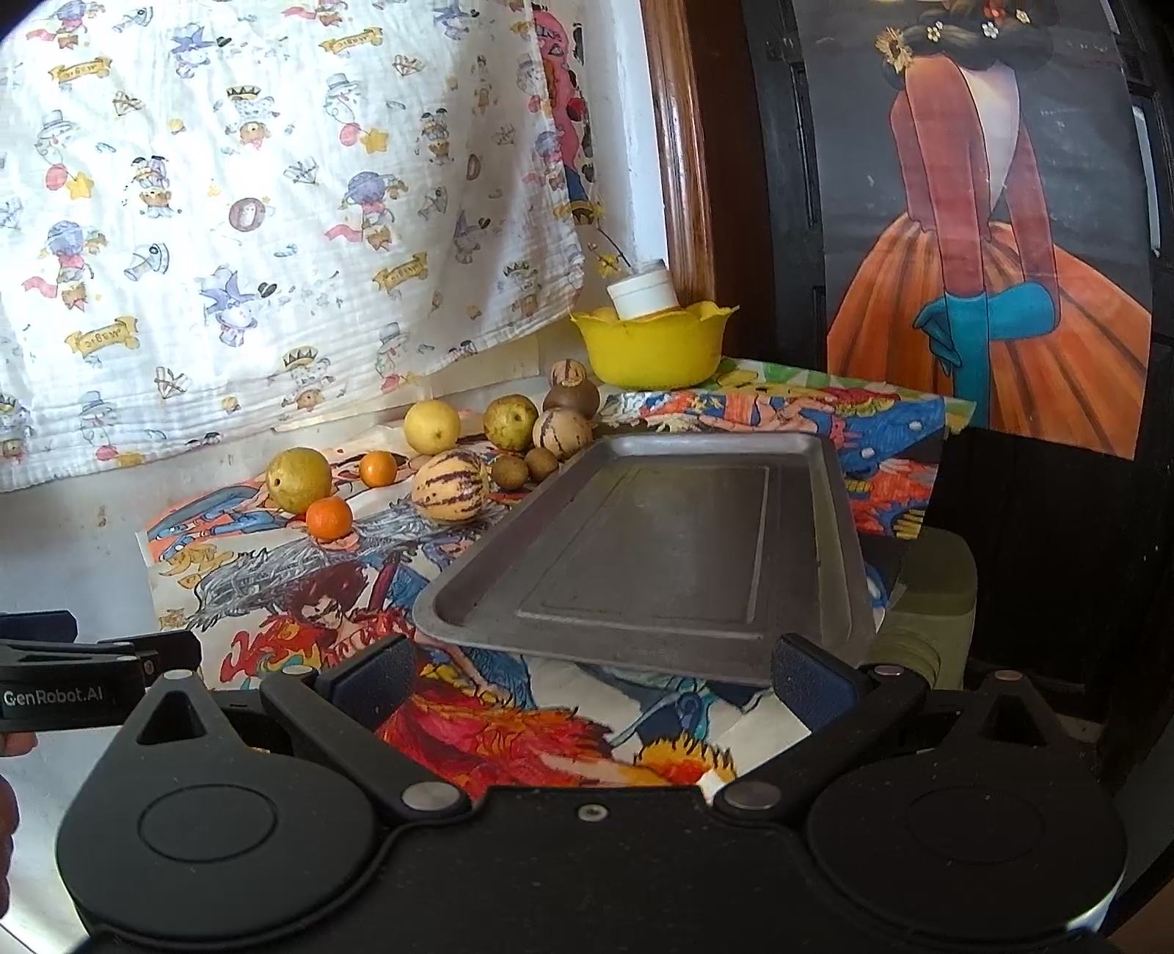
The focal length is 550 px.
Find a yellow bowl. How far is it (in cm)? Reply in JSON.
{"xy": [666, 349], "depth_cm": 62.8}
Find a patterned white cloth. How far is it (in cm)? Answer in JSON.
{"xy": [263, 213], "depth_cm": 37.5}
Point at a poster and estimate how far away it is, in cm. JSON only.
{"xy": [980, 153], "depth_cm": 55.9}
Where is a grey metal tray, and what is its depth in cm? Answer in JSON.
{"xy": [666, 551], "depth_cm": 30.2}
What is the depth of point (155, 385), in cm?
35.2
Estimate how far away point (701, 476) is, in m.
0.401
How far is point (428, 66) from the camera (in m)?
0.433
